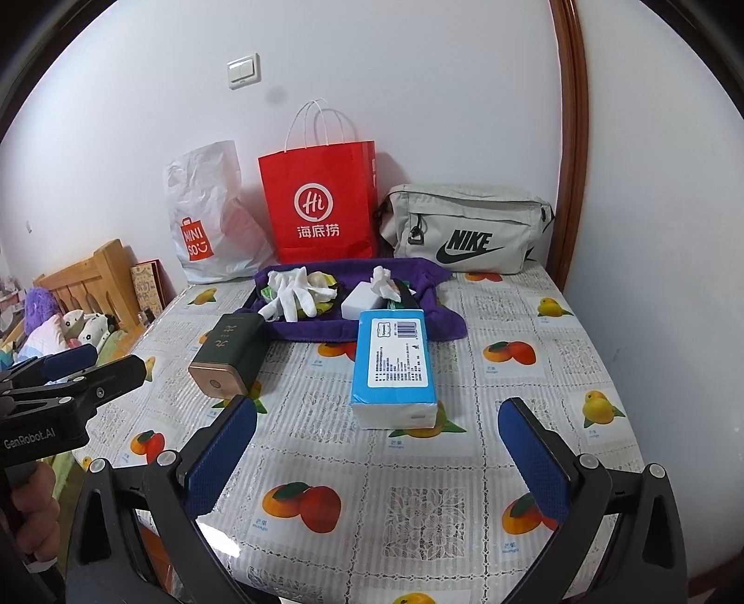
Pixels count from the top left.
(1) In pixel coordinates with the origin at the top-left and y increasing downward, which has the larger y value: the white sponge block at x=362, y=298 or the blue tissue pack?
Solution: The blue tissue pack.
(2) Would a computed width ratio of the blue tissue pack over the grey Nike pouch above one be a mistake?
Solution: Yes.
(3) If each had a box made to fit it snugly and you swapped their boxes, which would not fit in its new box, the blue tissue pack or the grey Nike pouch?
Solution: The grey Nike pouch.
